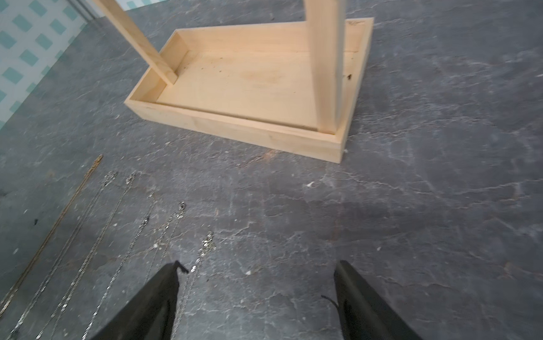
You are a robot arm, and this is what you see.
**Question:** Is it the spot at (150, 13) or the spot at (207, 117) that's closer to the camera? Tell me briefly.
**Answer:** The closer one is the spot at (207, 117).

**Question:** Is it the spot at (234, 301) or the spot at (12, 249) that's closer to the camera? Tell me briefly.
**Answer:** The closer one is the spot at (234, 301).

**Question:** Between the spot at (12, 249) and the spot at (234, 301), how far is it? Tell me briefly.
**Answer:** About 345 millimeters.

